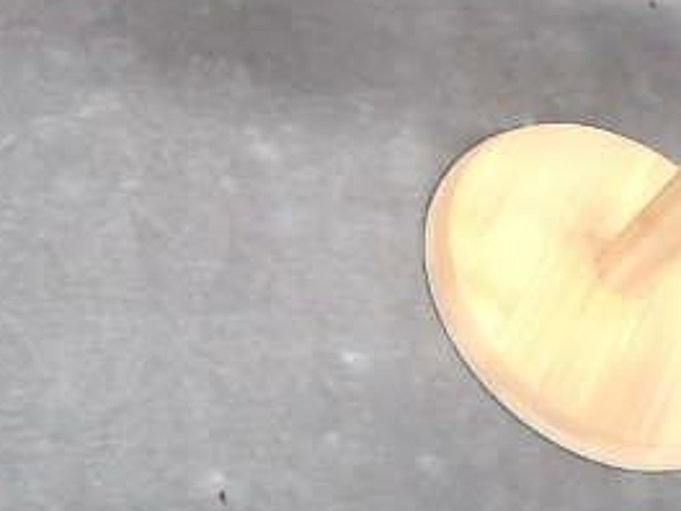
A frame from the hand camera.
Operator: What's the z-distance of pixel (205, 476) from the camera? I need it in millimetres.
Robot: 358 mm
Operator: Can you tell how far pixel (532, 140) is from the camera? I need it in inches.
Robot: 18.6 in
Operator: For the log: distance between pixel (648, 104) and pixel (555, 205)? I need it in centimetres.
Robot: 10.4 cm
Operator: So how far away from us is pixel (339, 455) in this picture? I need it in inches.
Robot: 14.8 in
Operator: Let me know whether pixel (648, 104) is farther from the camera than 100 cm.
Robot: no
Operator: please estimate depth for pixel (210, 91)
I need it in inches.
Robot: 17.5 in
